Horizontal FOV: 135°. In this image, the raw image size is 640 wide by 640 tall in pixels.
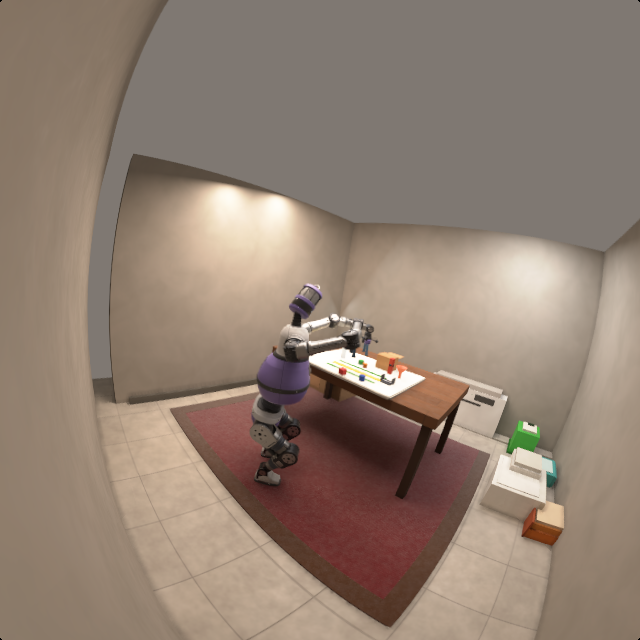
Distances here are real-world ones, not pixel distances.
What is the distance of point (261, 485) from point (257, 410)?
60.8 centimetres

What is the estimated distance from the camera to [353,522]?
1.453 meters

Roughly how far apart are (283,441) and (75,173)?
176.4 cm

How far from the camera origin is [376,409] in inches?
127.97

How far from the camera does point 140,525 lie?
1039mm

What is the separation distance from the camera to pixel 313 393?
11.424 feet

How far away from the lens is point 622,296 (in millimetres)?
1268

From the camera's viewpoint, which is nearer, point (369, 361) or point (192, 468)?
point (192, 468)

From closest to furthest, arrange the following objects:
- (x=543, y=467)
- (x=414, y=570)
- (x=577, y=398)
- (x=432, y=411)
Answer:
(x=414, y=570), (x=432, y=411), (x=543, y=467), (x=577, y=398)

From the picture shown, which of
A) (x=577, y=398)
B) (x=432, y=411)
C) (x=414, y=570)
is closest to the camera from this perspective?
(x=414, y=570)

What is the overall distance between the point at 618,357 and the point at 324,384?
3.310 metres

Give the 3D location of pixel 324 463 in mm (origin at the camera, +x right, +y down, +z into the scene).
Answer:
(38, 1216, 2085)

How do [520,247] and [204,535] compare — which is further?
[520,247]

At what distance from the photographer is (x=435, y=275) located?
3.406 meters

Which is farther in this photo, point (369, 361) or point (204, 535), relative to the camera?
point (369, 361)

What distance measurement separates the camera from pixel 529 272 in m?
2.536

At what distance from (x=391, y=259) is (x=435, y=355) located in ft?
5.010

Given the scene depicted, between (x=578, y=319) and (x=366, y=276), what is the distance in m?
3.114

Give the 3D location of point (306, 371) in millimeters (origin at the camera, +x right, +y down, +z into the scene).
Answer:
(-86, 326, 1700)

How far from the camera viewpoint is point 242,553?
1092 millimetres

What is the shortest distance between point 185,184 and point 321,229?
205.5 cm

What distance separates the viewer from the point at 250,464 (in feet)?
6.267

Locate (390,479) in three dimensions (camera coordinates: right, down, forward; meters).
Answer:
(0.586, 1.326, 1.939)
